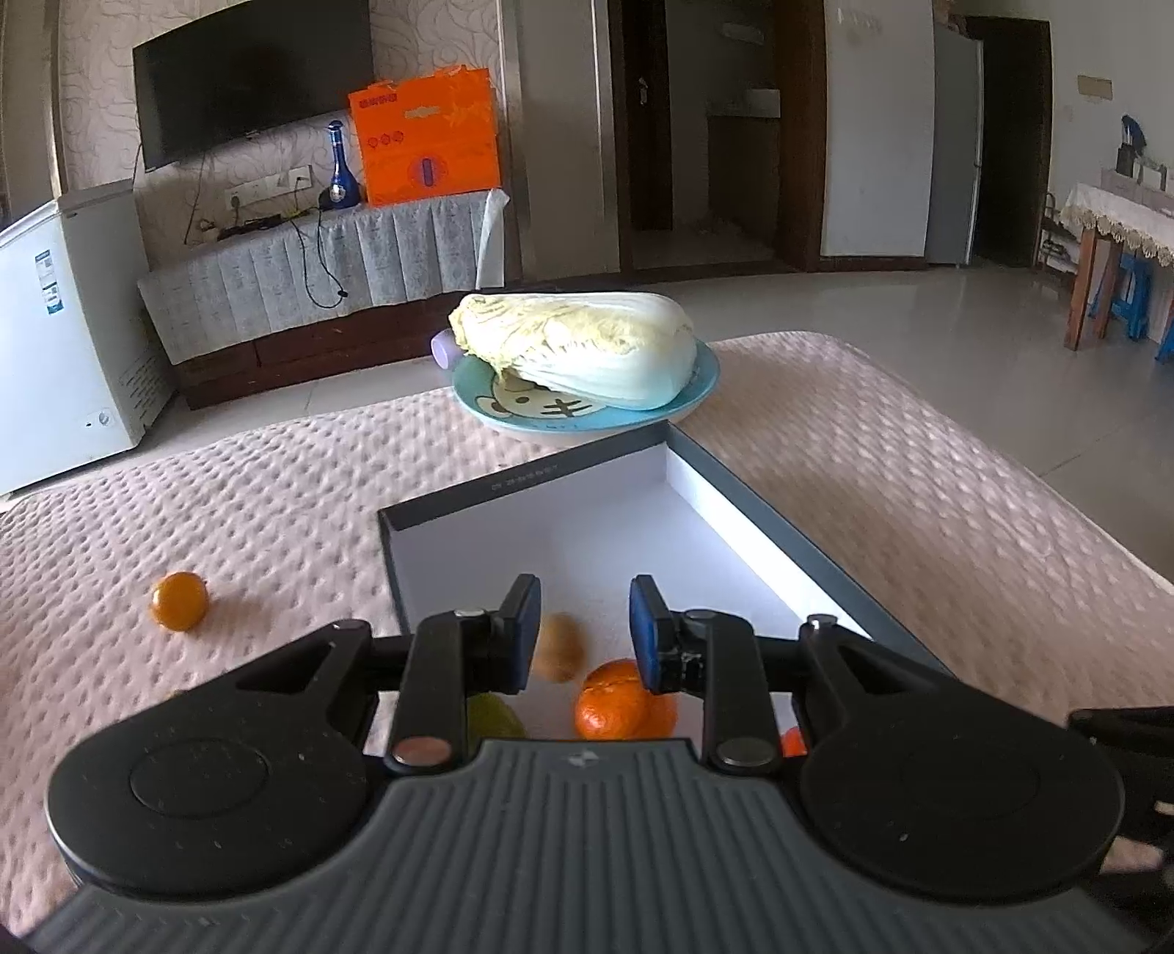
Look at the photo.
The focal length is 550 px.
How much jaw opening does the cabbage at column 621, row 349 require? Roughly 7.5 cm
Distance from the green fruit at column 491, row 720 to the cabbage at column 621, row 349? Roughly 25.3 cm
